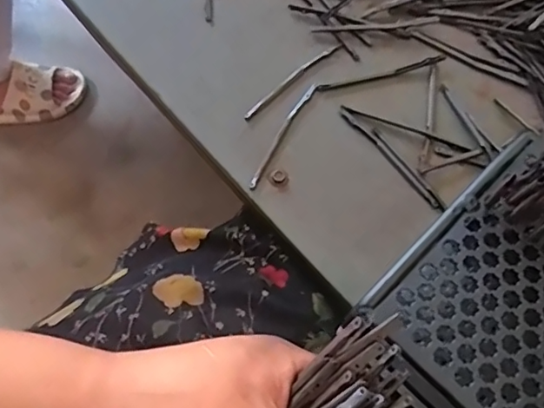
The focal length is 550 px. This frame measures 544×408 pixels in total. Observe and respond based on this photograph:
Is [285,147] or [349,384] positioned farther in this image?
[285,147]

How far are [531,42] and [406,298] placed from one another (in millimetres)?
267

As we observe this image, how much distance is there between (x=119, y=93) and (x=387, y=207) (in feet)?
2.493

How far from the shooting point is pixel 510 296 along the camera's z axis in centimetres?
26.0

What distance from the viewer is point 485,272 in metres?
0.263

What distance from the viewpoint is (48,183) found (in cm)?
98.5

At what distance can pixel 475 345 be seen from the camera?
25.0 centimetres

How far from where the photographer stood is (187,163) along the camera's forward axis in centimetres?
102.4

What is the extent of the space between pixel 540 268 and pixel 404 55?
0.710 feet

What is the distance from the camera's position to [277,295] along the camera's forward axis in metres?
0.371

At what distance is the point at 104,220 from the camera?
89.9 cm

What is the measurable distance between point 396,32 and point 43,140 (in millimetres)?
736

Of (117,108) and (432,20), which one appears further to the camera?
(117,108)

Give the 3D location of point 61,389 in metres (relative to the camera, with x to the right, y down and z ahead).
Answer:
(-0.081, 0.072, 0.213)

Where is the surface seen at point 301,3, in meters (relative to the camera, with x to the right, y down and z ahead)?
(0.024, -0.162, 0.445)

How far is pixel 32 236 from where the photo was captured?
34.15 inches

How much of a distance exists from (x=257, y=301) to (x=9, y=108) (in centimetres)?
76.6

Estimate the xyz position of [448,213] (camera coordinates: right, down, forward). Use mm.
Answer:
(89, 5, 277)

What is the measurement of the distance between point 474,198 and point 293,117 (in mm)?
161

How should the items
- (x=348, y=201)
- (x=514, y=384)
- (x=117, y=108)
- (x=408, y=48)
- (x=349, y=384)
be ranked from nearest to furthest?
(x=349, y=384), (x=514, y=384), (x=348, y=201), (x=408, y=48), (x=117, y=108)

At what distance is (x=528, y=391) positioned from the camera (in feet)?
0.797

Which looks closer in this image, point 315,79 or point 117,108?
point 315,79

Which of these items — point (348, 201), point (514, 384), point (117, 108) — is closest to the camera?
point (514, 384)
